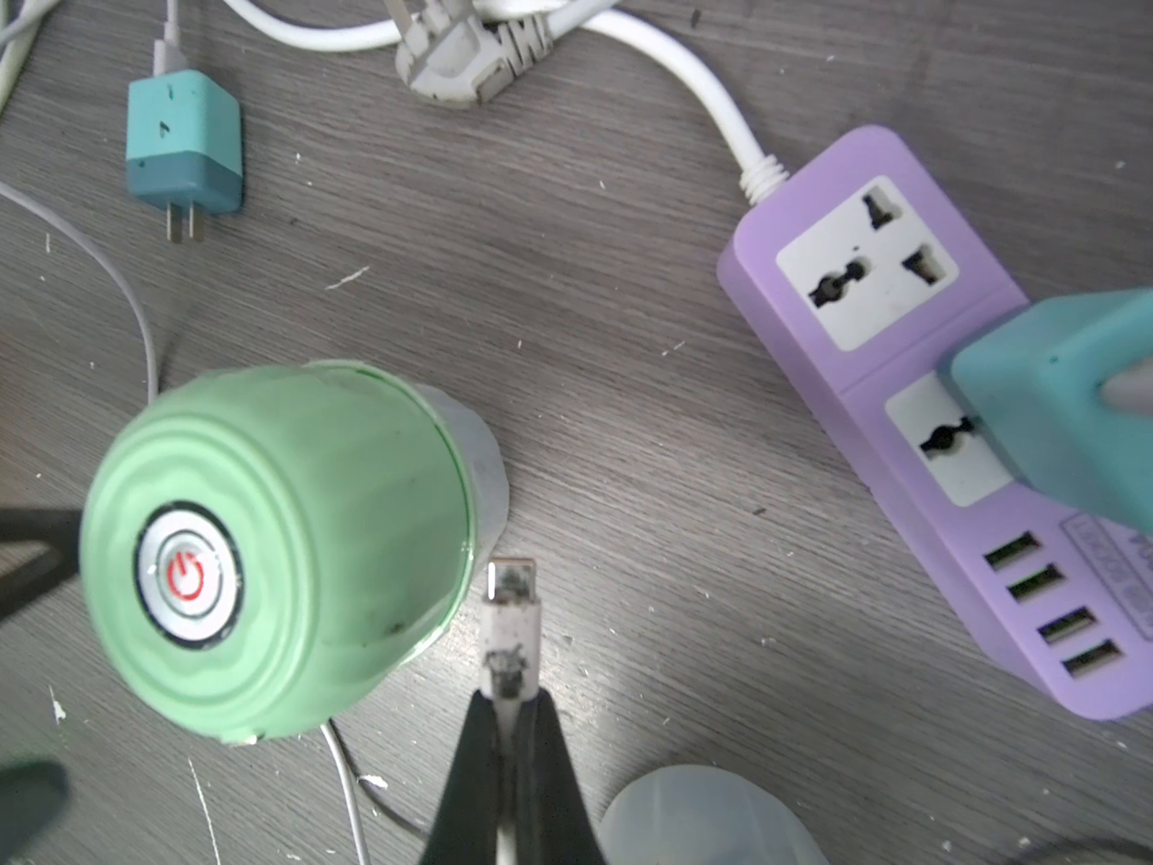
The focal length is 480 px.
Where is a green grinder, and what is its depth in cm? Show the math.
Location: (301, 497)
Opposite edges: (178, 388), (394, 667)
Span in the image = sqrt((394 - 178)^2 + (667 - 388)^2) = 353 px
True span: about 7.1 cm
Depth = focal length * true span / span in the image = 480 * 7.1 / 353 = 9.7 cm
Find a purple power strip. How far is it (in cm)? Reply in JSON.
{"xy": [1094, 571], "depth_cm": 12.3}
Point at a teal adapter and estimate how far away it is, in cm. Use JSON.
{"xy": [1022, 383], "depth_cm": 9.7}
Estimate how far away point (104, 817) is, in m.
0.27
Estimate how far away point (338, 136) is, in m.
0.21
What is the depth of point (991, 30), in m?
0.15
